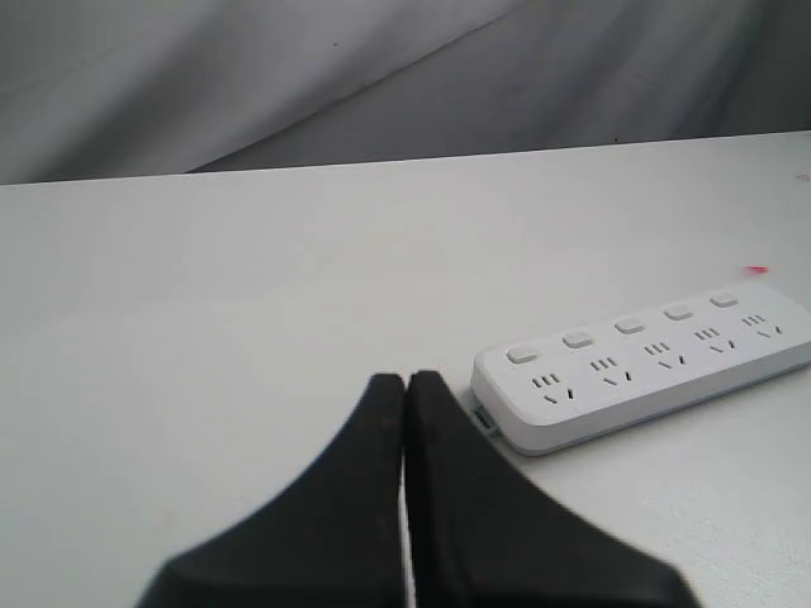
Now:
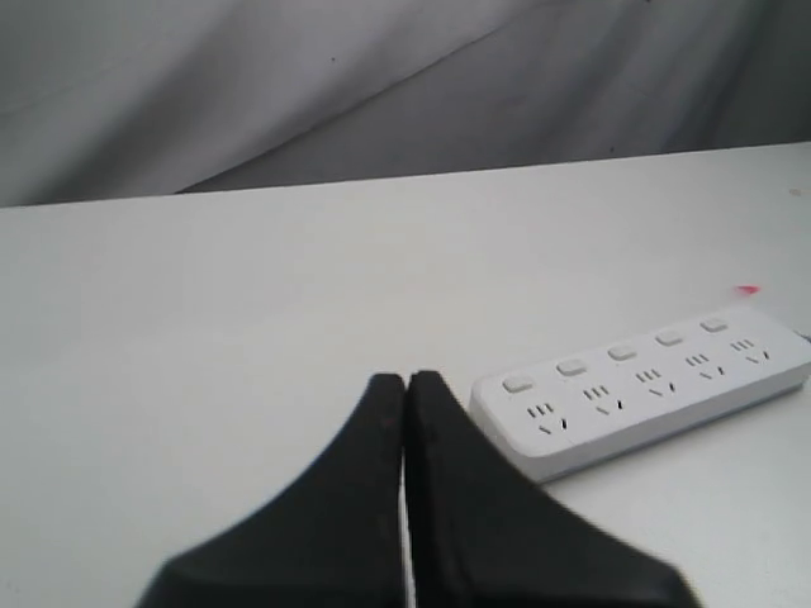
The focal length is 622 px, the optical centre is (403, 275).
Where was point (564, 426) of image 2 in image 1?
[570, 396]
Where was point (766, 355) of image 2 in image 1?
[778, 330]
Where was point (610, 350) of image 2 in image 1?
[617, 323]
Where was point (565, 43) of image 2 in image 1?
[571, 30]
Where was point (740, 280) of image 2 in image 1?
[748, 261]
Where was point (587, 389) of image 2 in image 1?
[594, 361]
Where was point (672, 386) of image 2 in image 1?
[681, 359]
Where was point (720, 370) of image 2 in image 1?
[731, 344]
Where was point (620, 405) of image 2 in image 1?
[628, 377]
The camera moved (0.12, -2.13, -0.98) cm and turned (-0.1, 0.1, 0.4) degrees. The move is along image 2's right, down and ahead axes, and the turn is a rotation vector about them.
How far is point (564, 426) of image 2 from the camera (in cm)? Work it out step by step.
Match in image 1: (570, 396)
Lens distortion: small
Corrected for the turn = (570, 396) rotated by (0.1, -0.1, -0.4) degrees = (570, 394)
Shift in y = 394 − 426 = -32 px
Pixels from centre = 394 − 275 = 119 px
Depth = (focal length × move down − pixels from centre × move ahead) ÷ shift = (622 × (-2.13) − 119 × (-0.98)) ÷ (-32) = (-1324.86 − (-116.62)) ÷ (-32) = -1208.24 ÷ (-32) = 37.8 cm
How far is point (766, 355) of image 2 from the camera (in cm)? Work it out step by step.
Match in image 1: (778, 330)
Lens distortion: small
Corrected for the turn = (778, 330) rotated by (0.1, -0.1, -0.4) degrees = (777, 326)
Shift in y = 326 − 355 = -29 px
Pixels from centre = 326 − 275 = 51 px
Depth = (focal length × move down − pixels from centre × move ahead) ÷ shift = (622 × (-2.13) − 51 × (-0.98)) ÷ (-29) = (-1324.86 − (-49.98)) ÷ (-29) = -1274.88 ÷ (-29) = 44.0 cm
